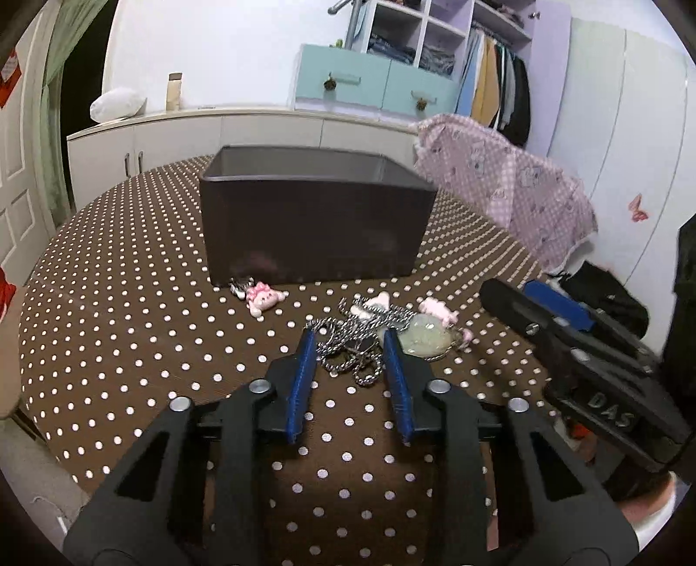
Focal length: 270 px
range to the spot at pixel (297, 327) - 5.4 inches.
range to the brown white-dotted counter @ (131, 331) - 4.2 inches.
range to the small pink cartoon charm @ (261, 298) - 5.5 inches.
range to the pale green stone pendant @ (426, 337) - 5.4 inches.
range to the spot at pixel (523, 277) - 9.0 inches.
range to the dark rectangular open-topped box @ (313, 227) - 5.8 inches.
